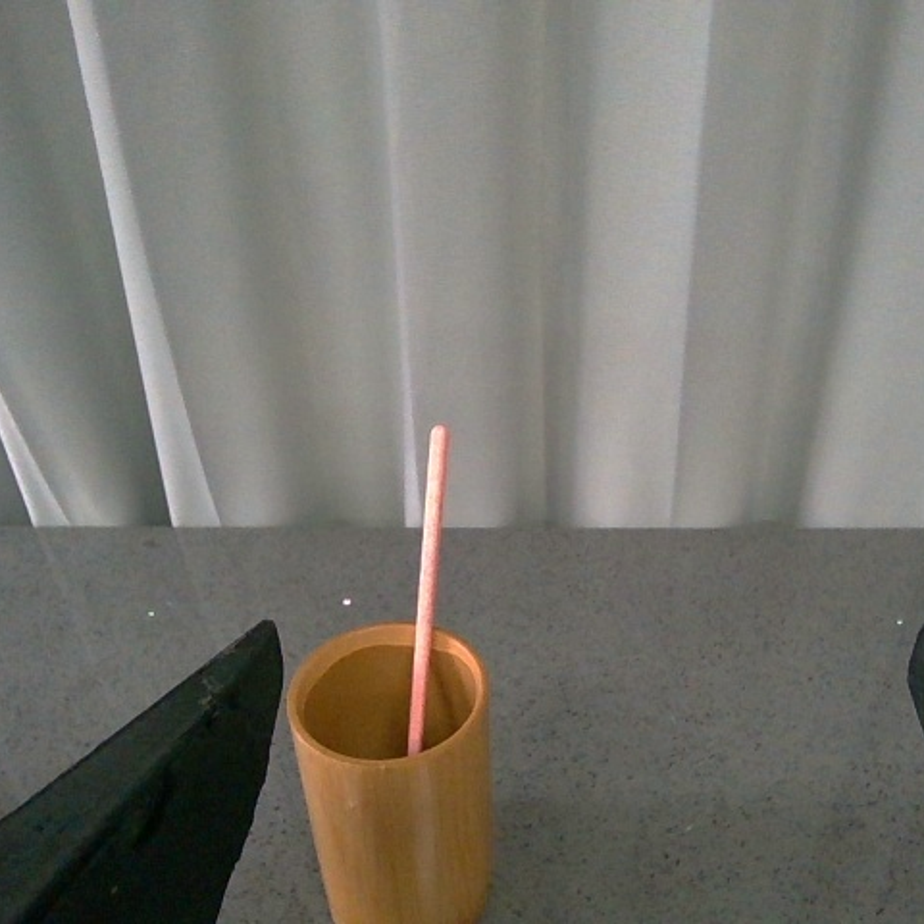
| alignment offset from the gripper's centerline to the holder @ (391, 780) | left by 54 mm, then down by 167 mm |
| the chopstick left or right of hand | left |
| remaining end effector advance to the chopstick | 180 mm |
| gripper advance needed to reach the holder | 109 mm |
